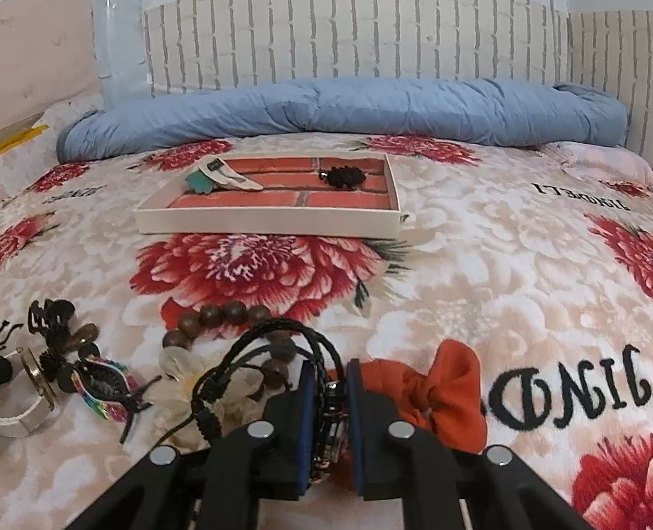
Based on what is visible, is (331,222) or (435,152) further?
(435,152)

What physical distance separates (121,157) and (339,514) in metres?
1.12

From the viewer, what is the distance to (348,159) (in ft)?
1.74

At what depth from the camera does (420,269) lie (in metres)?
0.30

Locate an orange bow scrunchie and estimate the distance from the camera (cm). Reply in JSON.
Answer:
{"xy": [438, 393], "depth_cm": 14.1}

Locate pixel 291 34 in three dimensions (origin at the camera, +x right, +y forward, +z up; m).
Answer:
(-0.136, 1.015, 0.904)

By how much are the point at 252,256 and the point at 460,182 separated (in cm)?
33.6

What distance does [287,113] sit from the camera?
2.642 ft

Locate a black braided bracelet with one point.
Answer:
[270,346]

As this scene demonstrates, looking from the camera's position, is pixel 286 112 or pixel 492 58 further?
pixel 492 58

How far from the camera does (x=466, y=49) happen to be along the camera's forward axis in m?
0.97

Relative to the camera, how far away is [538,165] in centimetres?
64.0

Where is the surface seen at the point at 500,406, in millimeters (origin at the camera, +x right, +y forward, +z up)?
(108, 164, -87)

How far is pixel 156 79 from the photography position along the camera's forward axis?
111.6cm

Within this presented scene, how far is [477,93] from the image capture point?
760mm

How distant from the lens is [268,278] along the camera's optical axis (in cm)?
29.4

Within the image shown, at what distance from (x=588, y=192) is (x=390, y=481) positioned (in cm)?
74.5

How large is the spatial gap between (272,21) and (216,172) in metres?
0.96

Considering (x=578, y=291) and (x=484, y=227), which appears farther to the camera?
(x=484, y=227)
